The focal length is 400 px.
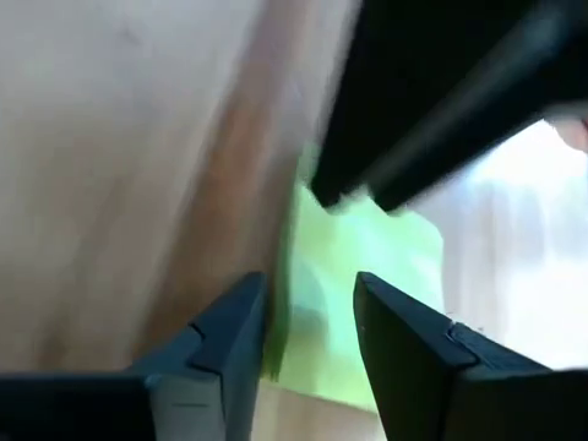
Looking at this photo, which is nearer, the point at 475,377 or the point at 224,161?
the point at 475,377

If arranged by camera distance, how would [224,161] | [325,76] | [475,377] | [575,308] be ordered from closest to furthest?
[475,377]
[224,161]
[325,76]
[575,308]

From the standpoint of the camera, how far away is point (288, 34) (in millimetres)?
130

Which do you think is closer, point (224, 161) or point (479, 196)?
point (224, 161)

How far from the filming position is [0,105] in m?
0.076

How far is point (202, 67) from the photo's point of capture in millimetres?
107

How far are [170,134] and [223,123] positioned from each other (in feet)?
0.053

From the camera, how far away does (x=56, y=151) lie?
0.267 feet

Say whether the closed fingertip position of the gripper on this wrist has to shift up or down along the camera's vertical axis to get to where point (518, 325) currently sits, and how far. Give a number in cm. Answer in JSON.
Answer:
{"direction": "down", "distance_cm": 3.2}

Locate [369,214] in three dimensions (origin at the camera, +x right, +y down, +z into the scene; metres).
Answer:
(0.027, -0.002, 0.146)

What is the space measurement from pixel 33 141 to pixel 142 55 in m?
0.034

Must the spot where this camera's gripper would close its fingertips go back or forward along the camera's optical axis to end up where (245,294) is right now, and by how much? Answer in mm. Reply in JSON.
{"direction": "back", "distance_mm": 22}

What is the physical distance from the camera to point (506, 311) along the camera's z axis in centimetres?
19.2

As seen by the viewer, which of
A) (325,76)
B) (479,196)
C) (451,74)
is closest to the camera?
(451,74)

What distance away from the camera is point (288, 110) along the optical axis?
12.5 centimetres

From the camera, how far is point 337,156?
10.2 centimetres

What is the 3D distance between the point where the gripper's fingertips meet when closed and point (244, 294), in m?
0.028

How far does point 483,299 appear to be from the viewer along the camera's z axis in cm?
18.2

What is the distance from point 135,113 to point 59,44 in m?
0.021

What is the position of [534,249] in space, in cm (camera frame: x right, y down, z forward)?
(13.1, 1.6, 22.3)

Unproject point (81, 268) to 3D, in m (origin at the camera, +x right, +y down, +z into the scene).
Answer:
(-0.044, 0.010, 0.081)

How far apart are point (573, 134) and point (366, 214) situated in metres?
0.247

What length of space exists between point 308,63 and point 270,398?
10.4cm

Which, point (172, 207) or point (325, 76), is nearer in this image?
point (172, 207)

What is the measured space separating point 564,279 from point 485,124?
0.622 ft

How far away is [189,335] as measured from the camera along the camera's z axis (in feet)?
0.221

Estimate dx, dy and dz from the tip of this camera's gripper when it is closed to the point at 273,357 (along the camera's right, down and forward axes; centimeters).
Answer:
(-1.2, 1.9, 0.1)
